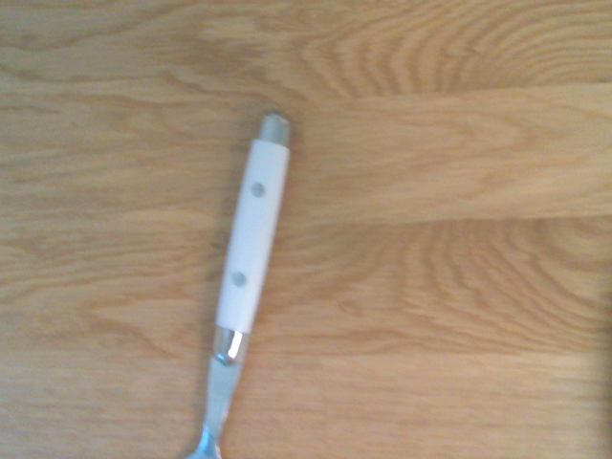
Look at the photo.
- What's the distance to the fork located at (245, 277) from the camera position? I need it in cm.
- I'd say 22.1 cm.
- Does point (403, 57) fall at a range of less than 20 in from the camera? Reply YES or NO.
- YES.
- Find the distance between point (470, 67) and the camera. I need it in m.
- Maybe 0.232 m.
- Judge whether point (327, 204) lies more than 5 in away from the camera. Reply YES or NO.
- YES.
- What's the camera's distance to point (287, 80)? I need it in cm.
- I'd estimate 23.9 cm.
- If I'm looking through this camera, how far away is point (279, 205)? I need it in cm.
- Close to 23.5 cm.
